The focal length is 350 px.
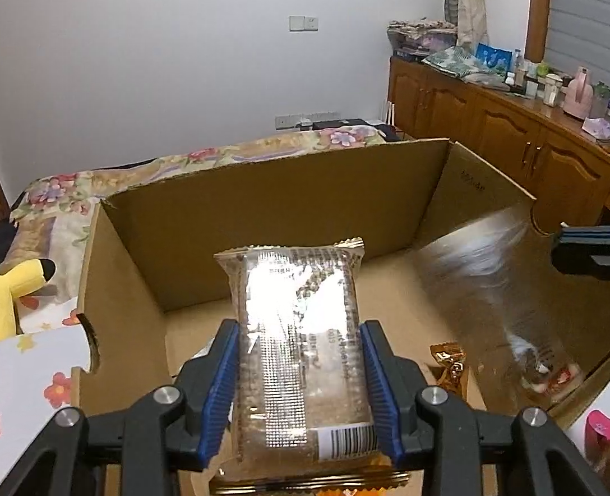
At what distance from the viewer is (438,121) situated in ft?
5.594

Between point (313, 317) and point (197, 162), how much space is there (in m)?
1.118

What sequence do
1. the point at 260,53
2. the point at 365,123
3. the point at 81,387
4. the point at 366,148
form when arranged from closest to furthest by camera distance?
the point at 81,387 → the point at 366,148 → the point at 260,53 → the point at 365,123

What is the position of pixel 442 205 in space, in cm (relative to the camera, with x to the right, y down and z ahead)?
(13.2, -4.0, 31.0)

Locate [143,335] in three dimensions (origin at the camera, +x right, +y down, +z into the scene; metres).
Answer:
(-0.112, 0.061, 0.215)

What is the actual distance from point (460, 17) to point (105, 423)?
7.181 ft

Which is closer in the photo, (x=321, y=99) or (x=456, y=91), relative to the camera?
(x=456, y=91)

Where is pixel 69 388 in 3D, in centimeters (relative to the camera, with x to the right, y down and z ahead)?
(-19.5, 11.9, 22.0)

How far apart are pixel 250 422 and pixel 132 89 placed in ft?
6.324

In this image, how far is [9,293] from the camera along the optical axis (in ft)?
1.453

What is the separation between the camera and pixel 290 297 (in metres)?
0.122

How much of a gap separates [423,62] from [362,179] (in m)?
1.723

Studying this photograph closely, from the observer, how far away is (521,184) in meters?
1.272

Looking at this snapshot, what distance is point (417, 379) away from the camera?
0.087 m

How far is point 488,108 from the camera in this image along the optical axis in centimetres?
133.4

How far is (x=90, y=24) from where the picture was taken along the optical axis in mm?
1220

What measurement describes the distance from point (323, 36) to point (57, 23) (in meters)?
1.506

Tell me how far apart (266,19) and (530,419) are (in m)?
1.988

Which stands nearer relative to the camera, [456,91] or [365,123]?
[456,91]

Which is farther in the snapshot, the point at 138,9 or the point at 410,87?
the point at 410,87

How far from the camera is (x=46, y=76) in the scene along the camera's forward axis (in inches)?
50.08

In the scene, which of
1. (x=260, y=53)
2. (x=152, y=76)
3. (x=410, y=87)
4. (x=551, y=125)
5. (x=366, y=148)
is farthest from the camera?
(x=410, y=87)

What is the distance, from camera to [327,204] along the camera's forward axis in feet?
0.928
